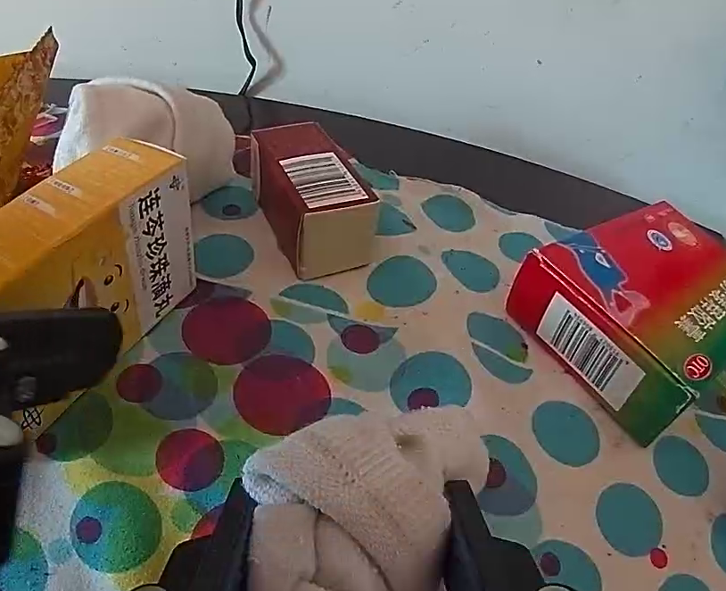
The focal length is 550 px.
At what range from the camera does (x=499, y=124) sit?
0.30 metres

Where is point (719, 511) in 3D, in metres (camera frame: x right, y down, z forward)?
(0.119, 0.067, 0.144)

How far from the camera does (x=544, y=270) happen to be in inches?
6.89

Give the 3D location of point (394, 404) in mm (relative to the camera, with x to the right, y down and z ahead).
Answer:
(9, 32, 158)

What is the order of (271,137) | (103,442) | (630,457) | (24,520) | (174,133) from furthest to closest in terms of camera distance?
(271,137)
(174,133)
(630,457)
(103,442)
(24,520)

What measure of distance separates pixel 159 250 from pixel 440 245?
0.365 ft

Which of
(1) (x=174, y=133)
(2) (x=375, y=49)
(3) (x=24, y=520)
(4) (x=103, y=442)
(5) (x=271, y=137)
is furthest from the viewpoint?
(2) (x=375, y=49)

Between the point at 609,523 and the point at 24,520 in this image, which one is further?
the point at 609,523

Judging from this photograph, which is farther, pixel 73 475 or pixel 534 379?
pixel 534 379

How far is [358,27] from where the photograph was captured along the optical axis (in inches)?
10.84

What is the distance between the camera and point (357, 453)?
4.18 inches

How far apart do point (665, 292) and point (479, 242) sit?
80mm

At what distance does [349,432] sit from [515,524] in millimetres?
59

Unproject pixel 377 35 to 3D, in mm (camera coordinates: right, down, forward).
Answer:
(8, -142, 276)

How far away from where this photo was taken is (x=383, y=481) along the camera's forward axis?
3.98 inches

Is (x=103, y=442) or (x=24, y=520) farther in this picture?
(x=103, y=442)

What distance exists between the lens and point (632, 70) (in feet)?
0.84

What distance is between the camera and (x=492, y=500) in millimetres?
139

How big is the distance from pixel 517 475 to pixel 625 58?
23.1 cm

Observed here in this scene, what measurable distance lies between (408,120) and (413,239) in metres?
0.12

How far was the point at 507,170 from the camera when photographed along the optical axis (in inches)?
11.33

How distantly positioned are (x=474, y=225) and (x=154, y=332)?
0.14 meters

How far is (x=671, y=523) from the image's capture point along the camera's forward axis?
139 mm
